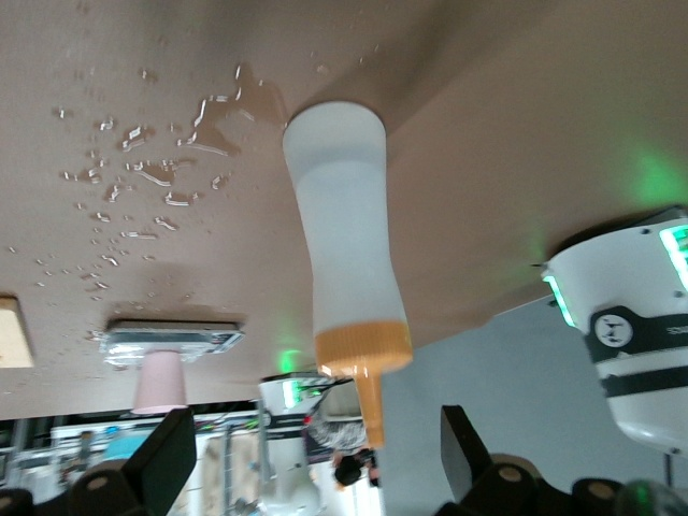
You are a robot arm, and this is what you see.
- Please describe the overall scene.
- The view appears upside down, with a brown tabletop across the upper part of the image. Various objects rest on it, and clear liquid is spilled across part of its surface. White robotic equipment with green lights is visible, and dark gripper fingers appear along the lower edge.
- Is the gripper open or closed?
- The gripper is open, as its two dark fingers are spread well apart.
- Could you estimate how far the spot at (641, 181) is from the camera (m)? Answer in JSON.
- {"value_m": 0.407}
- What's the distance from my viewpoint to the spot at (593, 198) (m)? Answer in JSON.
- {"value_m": 0.429}
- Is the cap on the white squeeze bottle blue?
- No, the cap on the white squeeze bottle is orange.
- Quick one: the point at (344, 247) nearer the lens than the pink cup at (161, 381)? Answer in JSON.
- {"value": true}
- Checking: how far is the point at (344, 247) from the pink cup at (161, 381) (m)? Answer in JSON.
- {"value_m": 0.524}
